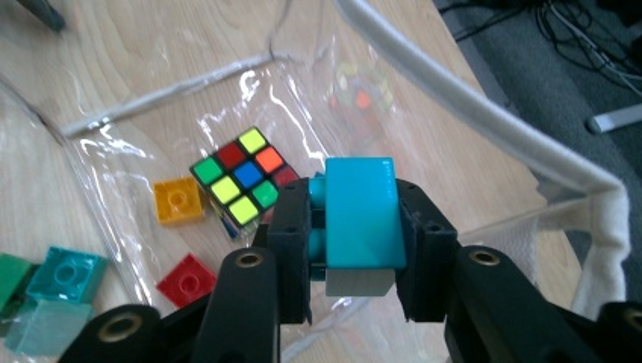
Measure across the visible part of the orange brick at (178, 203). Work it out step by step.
Physical span: about 3.4 cm
Opposite edges: (174, 178), (182, 223)
Span in the image = sqrt((182 - 174)^2 + (223 - 178)^2) = 46 px
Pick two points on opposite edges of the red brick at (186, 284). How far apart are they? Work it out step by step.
Physical span: about 3.2 cm
Opposite edges: (171, 300), (205, 266)
Span in the image = sqrt((205 - 171)^2 + (300 - 266)^2) = 48 px
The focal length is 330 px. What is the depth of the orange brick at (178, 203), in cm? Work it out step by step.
Depth = focal length * physical span / span in the image = 330 * 3.4 / 46 = 24.4 cm
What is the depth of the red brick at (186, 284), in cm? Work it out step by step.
Depth = focal length * physical span / span in the image = 330 * 3.2 / 48 = 22.0 cm
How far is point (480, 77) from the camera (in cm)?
127.4
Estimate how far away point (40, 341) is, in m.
0.199
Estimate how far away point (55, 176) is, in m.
0.253
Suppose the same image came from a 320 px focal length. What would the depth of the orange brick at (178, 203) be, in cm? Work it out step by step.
Depth = focal length * physical span / span in the image = 320 * 3.4 / 46 = 23.7 cm
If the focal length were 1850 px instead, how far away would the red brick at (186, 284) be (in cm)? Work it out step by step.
Depth = focal length * physical span / span in the image = 1850 * 3.2 / 48 = 123.3 cm
